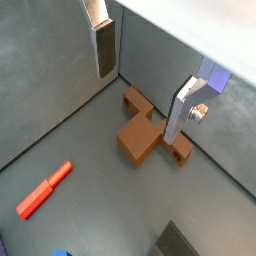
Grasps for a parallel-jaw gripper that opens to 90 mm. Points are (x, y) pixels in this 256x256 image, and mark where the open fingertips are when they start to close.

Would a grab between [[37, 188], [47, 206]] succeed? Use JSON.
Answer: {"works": true}

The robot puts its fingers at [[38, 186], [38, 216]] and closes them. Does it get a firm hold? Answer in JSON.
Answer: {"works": true}

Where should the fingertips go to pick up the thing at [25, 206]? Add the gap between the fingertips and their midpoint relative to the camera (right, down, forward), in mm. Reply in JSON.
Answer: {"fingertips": [[40, 180], [57, 200]], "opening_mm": 48, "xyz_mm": [-142, 85, 288]}

